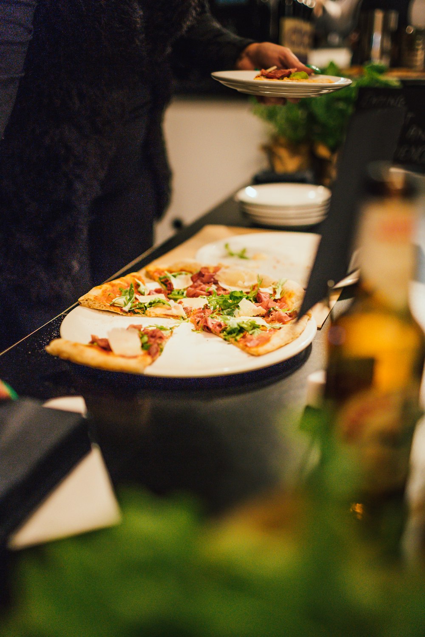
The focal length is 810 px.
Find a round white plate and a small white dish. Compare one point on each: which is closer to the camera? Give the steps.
Round white plate: pixel (183, 346), depth ≈ 89.9 cm
Small white dish: pixel (284, 195), depth ≈ 150.7 cm
Depths: 89.9 < 150.7
Closer: round white plate
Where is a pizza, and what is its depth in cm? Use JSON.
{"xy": [192, 302], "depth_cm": 100.3}
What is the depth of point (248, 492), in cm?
69.0
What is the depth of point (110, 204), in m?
1.452
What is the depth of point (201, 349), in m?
0.891
